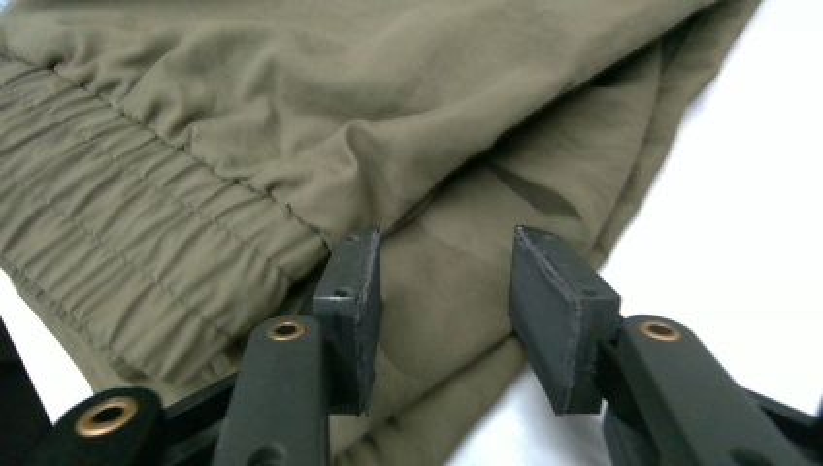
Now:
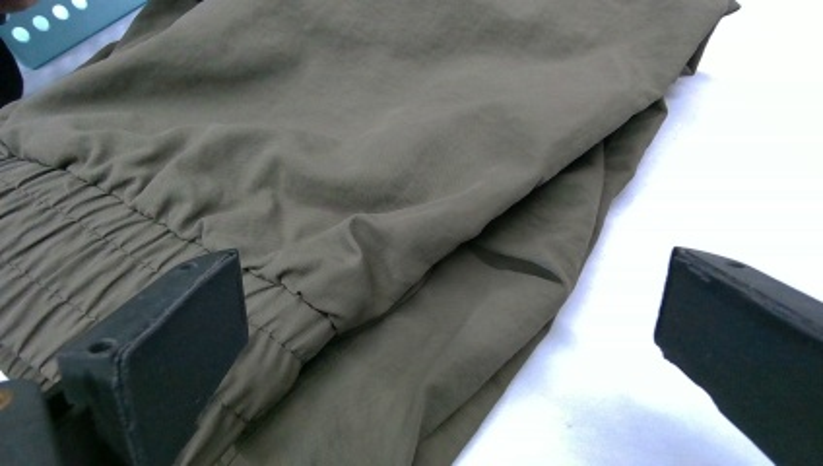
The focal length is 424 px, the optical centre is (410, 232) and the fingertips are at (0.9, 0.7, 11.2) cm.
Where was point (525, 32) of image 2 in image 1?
out of view
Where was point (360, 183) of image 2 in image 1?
[361, 88]
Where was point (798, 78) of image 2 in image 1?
out of view
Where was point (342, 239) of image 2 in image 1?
[338, 149]
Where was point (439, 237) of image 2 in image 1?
[444, 148]
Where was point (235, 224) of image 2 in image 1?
[228, 132]
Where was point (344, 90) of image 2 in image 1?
out of view
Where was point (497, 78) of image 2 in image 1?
out of view
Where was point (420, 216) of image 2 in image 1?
[424, 123]
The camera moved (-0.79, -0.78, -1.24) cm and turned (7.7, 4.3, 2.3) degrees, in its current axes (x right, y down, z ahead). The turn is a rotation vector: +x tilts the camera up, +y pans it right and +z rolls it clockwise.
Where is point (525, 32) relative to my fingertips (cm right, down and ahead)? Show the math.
Match in image 1: out of view, so can't triangulate
Depth ≈ 15.4 cm
Right of the camera = (x - centre x) · depth / focal length = (525 - 410) · 15.4 / 424 = 4.2 cm
Down from the camera = (y - centre y) · depth / focal length = (32 - 232) · 15.4 / 424 = -7.3 cm
From the fingertips = (right, down, depth) - fingertips = (4.2, -7.3, 15.4) - (0.9, 0.7, 11.2) = (3.3, -8.0, 4.2) cm
Between the fingers? no
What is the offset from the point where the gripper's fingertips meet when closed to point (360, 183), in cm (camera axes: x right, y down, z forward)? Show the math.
Match in image 1: (361, 88)
Lens distortion: small
With the camera's turn undone = (361, 88) rotated by (-7.7, -4.3, -2.3) degrees = (326, 150)
Shift in x = 326 - 360 = -34 px
Pixels from centre = 326 - 410 = -84 px
Depth = (focal length · move right - pixels from centre · move ahead) / shift = (424 · (-0.79) - (-84) · (-1.24)) / (-34) = (-334.96 - 104.16) / (-34) = -439.12 / (-34) = 12.9 cm
Right of the camera = (x - centre x) · depth / focal length = (360 - 410) · 12.9 / 424 = -1.5 cm
Down from the camera = (y - centre y) · depth / focal length = (183 - 232) · 12.9 / 424 = -1.5 cm
From the fingertips = (right, down, depth) - fingertips = (-1.5, -1.5, 12.9) - (0.9, 0.7, 11.2) = (-2.4, -2.2, 1.7) cm
Between the fingers? no
